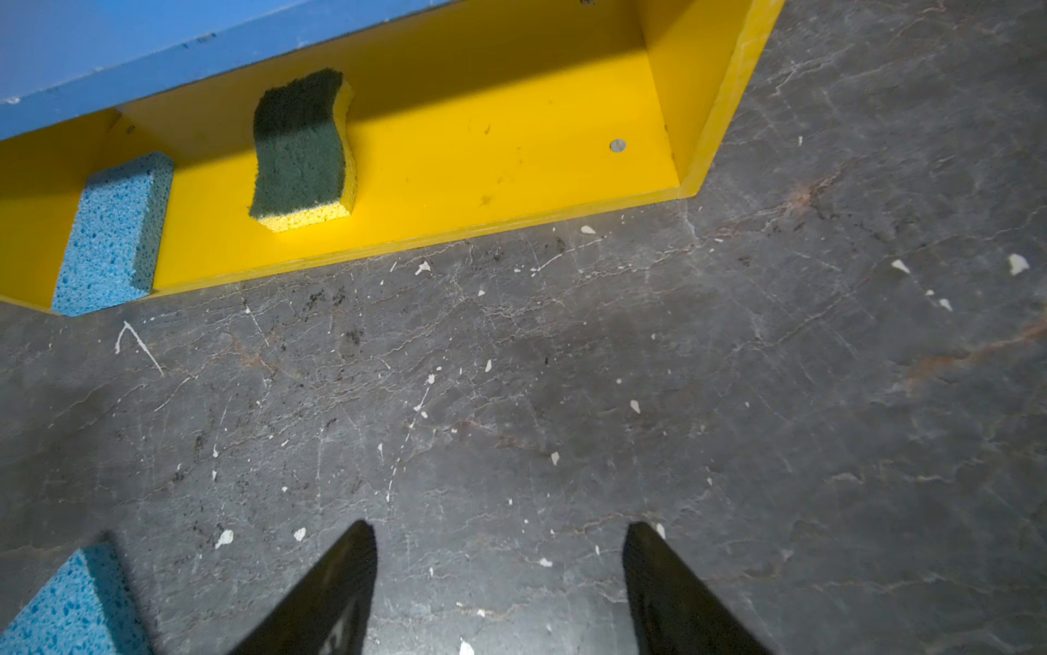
Is the right half of the image free of the scourer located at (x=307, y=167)?
Answer:
yes
Suppose the scourer slid a tiny bit left within the picture. Would its on-screen distance from the blue sponge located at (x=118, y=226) grow?
Answer:
no
